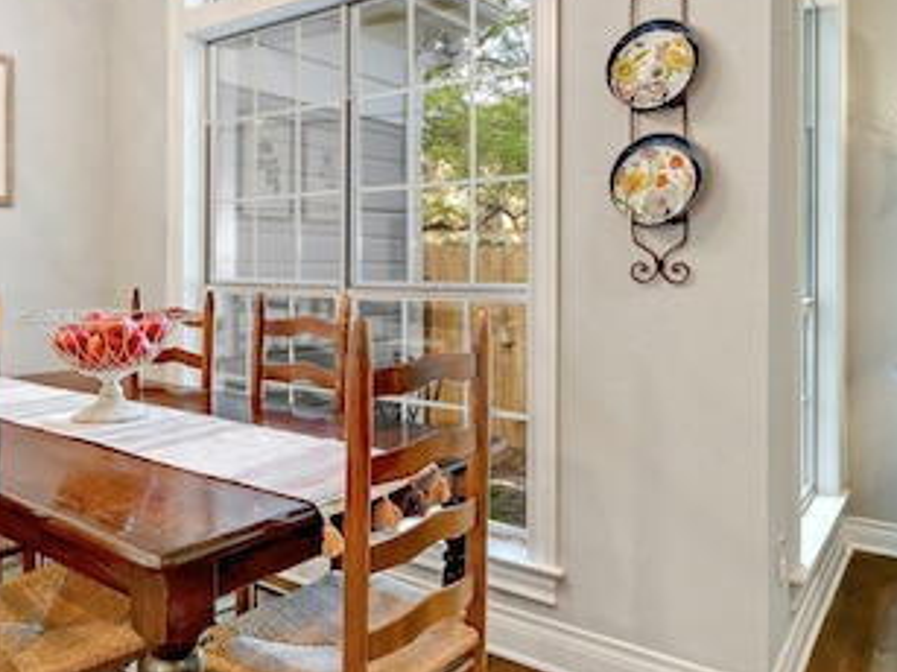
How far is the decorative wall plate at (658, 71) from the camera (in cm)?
204.3
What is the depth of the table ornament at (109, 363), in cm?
184.7
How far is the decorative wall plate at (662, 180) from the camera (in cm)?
202.7
